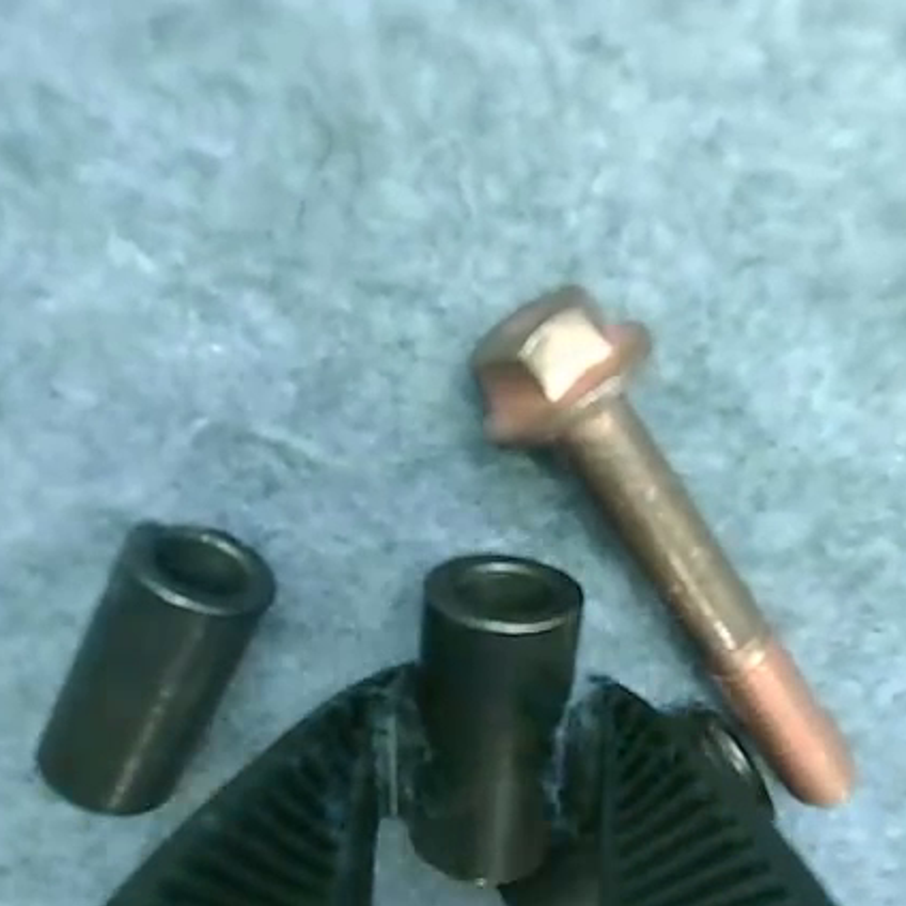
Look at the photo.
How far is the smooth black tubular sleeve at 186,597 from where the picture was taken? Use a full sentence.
Along the camera's viewing axis, the smooth black tubular sleeve at 186,597 is 11 centimeters out.
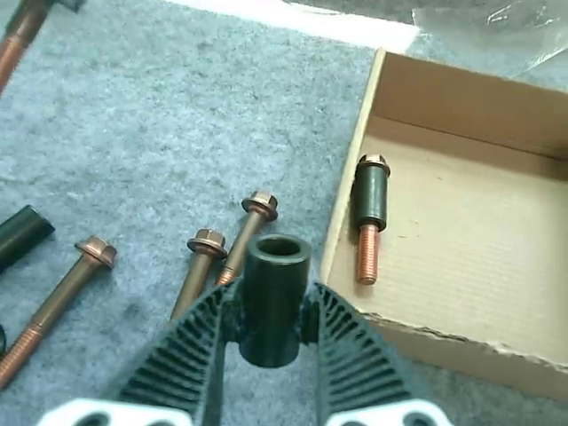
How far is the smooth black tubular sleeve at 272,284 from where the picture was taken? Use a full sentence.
Along the camera's viewing axis, the smooth black tubular sleeve at 272,284 is 10 centimeters out.
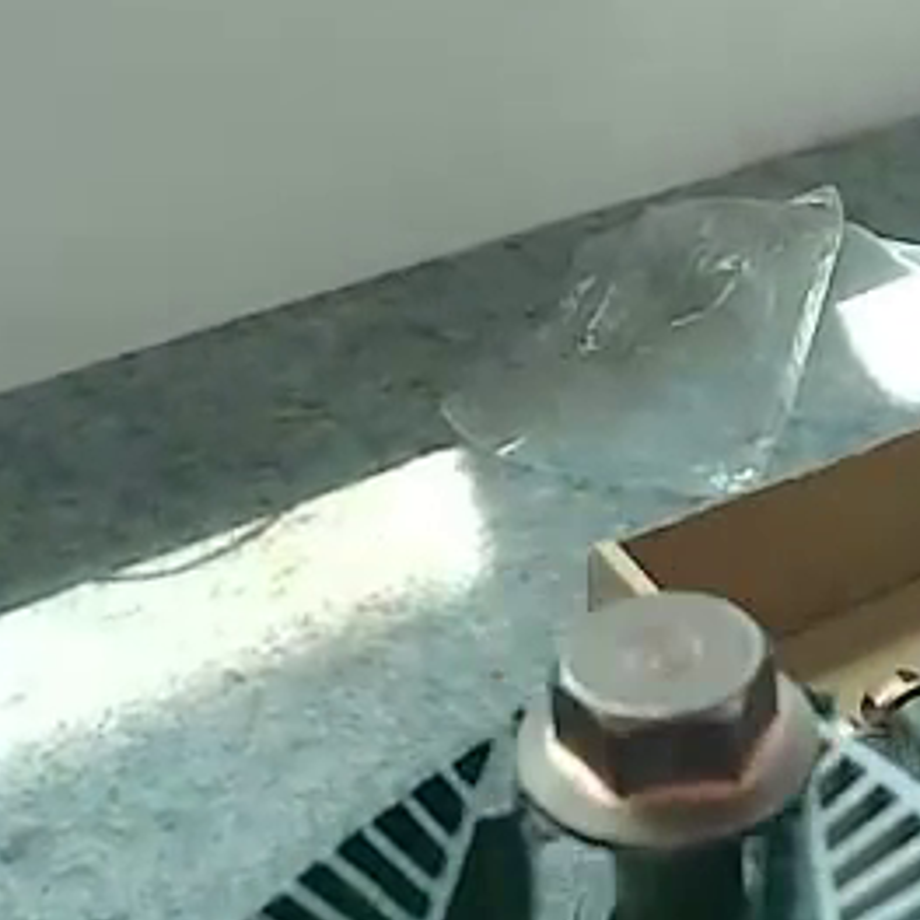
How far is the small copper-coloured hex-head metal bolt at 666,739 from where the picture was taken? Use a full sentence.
Along the camera's viewing axis, the small copper-coloured hex-head metal bolt at 666,739 is 11 centimeters out.
